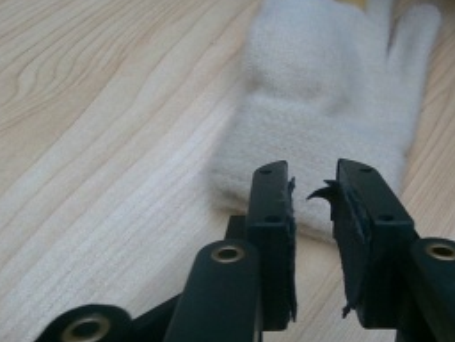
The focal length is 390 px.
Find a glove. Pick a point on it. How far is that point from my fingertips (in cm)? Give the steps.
Where the fingertips would meet: at (303, 184), depth: about 10.8 cm
Glove: at (336, 68), depth: about 17.3 cm
Ahead = object depth - fingertip depth = 17.3 - 10.8 = 6.5 cm
Right of the fingertips: about 1.8 cm
Down from the fingertips: about -5.5 cm
Total distance = sqrt(ahead^2 + right^2 + down^2) = sqrt(6.5^2 + 1.8^2 + (-5.5)^2) = 8.7 cm
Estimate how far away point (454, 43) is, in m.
0.23
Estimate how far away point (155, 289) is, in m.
0.14
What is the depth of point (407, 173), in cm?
18.0
